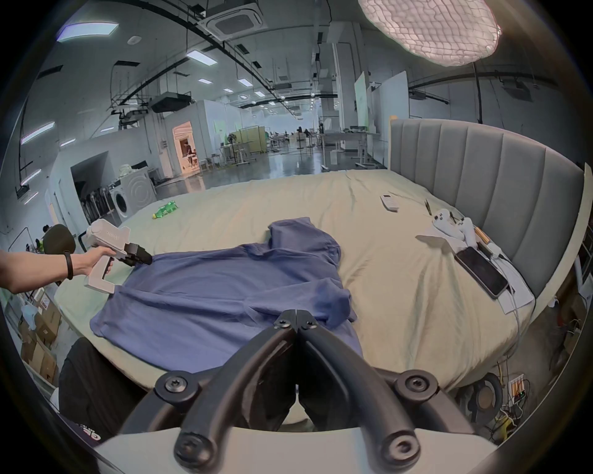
**Question:** I wonder if pixel (211, 114) is further away from the camera than pixel (398, 128).
**Answer:** yes

**Question:** Of the two, pixel (239, 89) and pixel (413, 281), which one is farther back?
**Answer:** pixel (239, 89)

**Question:** If I drew a straight line from pixel (398, 128) to pixel (413, 281), how long would it be? No need to be exact.
**Answer:** 956 mm

**Question:** Say the depth of pixel (291, 129). No need to be exact.
**Answer:** 6485 mm

**Question:** Depth-wise, pixel (389, 160) or pixel (442, 189): which comes first?
**Answer:** pixel (442, 189)

